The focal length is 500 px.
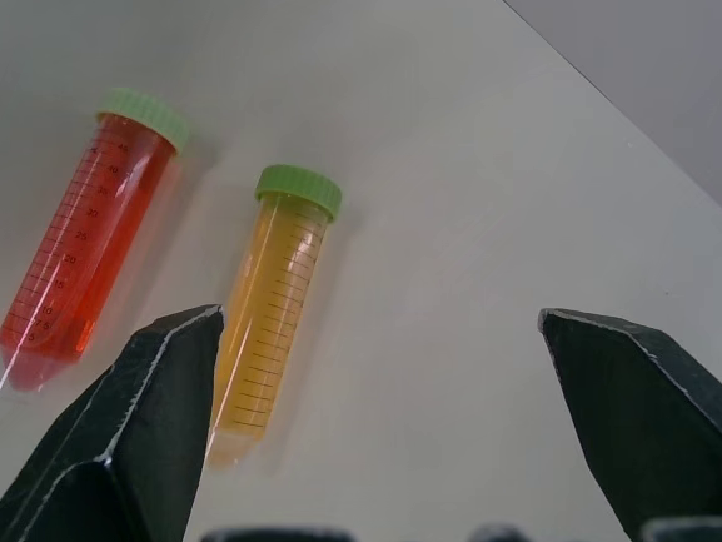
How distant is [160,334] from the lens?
0.075m

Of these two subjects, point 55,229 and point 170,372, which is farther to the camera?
point 55,229

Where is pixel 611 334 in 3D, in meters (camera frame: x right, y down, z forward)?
(0.040, 0.010, 0.080)

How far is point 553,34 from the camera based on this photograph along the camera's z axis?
0.277 m

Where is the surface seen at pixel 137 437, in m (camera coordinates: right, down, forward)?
(-0.028, 0.021, 0.061)

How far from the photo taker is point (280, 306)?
0.195 meters

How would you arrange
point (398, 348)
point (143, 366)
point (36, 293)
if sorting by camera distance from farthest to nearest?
1. point (398, 348)
2. point (36, 293)
3. point (143, 366)

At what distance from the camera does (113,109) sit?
18.4 cm

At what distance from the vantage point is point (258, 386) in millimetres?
190

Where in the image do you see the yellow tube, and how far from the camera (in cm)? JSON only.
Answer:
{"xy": [272, 313], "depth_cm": 19.3}

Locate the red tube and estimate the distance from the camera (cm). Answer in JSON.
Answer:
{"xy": [84, 250], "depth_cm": 17.5}

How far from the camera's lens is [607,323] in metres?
0.083

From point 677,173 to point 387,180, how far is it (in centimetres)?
17.0

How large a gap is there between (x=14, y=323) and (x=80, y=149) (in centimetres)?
7.9

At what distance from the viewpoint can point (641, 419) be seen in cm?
7.2

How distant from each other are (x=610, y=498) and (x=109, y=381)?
78 millimetres

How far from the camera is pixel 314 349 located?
210 mm

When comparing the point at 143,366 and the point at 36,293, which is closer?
the point at 143,366
